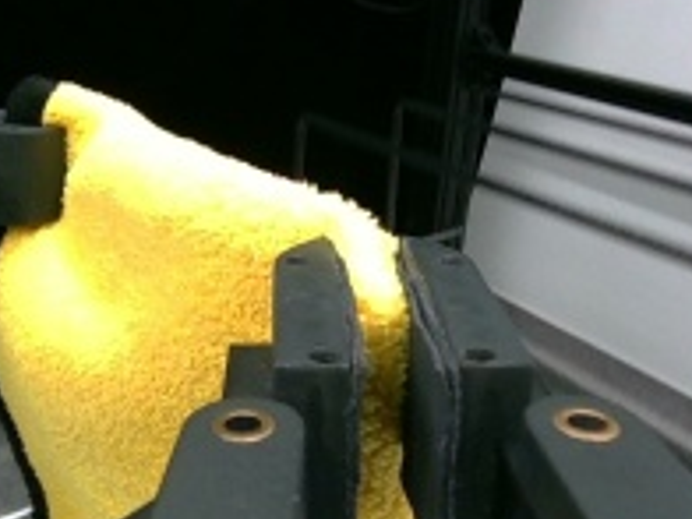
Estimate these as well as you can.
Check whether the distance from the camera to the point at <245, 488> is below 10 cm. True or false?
true
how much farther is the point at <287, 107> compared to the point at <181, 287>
131 cm
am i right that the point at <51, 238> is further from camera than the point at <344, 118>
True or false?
false
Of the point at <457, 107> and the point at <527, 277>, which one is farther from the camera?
the point at <527, 277>
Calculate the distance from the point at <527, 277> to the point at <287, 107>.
72 cm
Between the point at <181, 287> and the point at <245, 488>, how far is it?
9 cm
